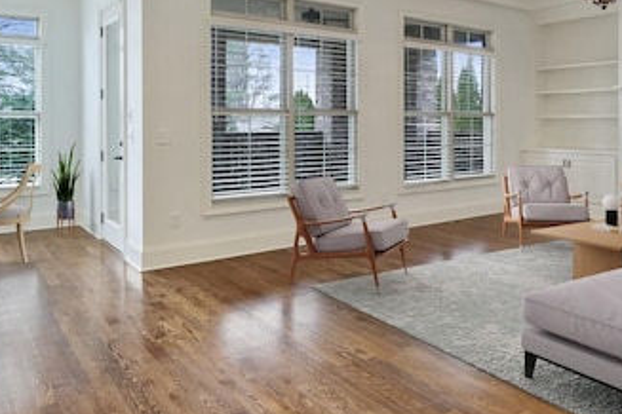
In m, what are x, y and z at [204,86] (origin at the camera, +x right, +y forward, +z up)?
(-0.98, 4.83, 1.12)

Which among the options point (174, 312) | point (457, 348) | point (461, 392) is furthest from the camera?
point (174, 312)

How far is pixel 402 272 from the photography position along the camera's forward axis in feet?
15.1

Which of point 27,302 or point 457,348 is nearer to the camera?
point 457,348

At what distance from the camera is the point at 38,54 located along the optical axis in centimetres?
620

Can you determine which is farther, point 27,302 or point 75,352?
point 27,302

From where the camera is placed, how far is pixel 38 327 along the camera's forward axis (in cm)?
343

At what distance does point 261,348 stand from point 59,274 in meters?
2.35

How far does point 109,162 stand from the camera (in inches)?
224

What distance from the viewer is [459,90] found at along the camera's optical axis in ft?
22.8

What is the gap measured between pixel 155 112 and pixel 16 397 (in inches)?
103

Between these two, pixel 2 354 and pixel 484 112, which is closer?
pixel 2 354

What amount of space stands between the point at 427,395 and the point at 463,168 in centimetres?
499

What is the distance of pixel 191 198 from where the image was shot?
4.90 metres

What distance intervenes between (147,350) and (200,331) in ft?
1.19

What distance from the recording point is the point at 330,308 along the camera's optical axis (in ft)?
12.4

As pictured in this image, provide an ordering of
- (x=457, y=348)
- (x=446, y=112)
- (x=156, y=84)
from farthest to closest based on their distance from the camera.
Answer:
(x=446, y=112) > (x=156, y=84) > (x=457, y=348)

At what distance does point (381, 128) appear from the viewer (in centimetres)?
610

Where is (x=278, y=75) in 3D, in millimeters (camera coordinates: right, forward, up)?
(-329, 5346, 1356)

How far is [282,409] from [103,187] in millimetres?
4079

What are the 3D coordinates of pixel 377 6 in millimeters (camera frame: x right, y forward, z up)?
(756, 5892, 2289)

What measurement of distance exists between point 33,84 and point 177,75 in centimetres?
267

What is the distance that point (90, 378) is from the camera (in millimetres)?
2772
